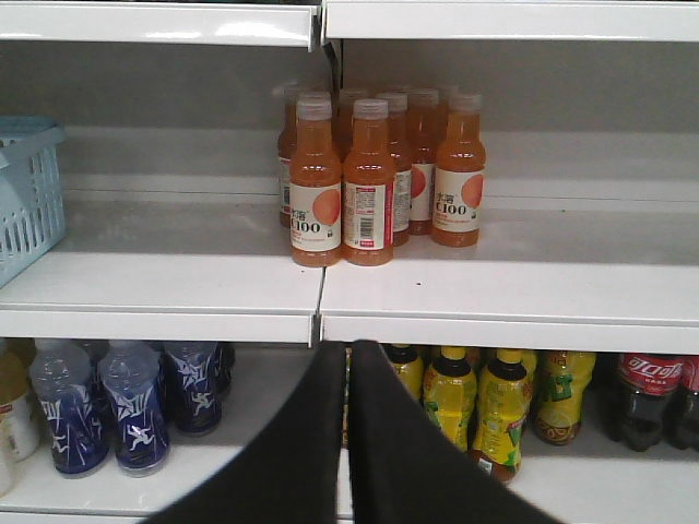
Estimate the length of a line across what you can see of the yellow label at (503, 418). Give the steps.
Real span ≈ 5.3 cm
Opposite edges: (480, 415), (523, 422)
Apparent span = √((523 − 480)² + (422 − 415)²) = 44 px
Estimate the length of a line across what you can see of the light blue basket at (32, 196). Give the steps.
Real span ≈ 18.5 cm
Opposite edges: (32, 117), (32, 262)
Apparent span = 262 − 117 = 145 px
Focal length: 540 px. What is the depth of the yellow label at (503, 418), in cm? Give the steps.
Depth = focal length × real span / apparent span = 540 × 5.3 / 44 = 65.0 cm
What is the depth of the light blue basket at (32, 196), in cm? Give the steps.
Depth = focal length × real span / apparent span = 540 × 18.5 / 145 = 68.9 cm
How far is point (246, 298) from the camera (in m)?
0.591
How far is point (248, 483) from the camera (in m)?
0.066
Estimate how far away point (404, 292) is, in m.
0.607
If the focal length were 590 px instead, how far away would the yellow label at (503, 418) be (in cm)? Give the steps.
Depth = focal length × real span / apparent span = 590 × 5.3 / 44 = 71.1 cm
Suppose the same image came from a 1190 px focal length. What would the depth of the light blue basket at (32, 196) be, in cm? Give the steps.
Depth = focal length × real span / apparent span = 1190 × 18.5 / 145 = 151.8 cm
